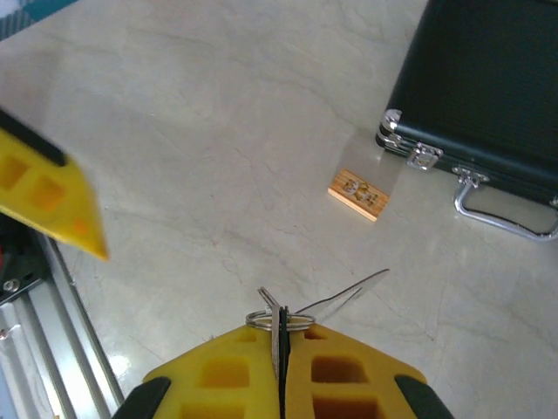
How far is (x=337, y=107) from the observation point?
408 millimetres

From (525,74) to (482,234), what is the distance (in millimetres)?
160

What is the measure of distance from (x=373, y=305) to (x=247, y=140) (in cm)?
22.8

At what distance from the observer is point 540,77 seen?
0.33 m

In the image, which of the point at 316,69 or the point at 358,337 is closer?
the point at 358,337

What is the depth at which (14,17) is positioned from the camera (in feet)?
1.70

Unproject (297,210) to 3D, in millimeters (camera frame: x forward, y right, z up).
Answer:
(373, 25, 0)

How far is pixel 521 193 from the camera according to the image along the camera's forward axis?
339 mm

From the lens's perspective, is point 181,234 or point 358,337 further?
point 181,234

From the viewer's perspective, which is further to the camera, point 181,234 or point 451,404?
point 181,234

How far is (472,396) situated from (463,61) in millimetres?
319

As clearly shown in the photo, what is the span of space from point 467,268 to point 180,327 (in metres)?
0.29

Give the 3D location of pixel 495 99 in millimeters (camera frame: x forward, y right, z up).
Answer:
(323, 210, 106)

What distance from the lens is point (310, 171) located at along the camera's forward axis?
386mm

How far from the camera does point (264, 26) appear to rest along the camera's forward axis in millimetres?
454

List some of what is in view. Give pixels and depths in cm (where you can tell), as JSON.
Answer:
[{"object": "key blade", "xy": [353, 292], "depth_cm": 34.4}, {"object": "metal handle", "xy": [500, 221], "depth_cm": 34.5}, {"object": "small keyring", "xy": [301, 319]}]

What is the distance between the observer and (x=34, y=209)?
112 mm

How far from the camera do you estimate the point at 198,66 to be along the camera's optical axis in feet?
1.45
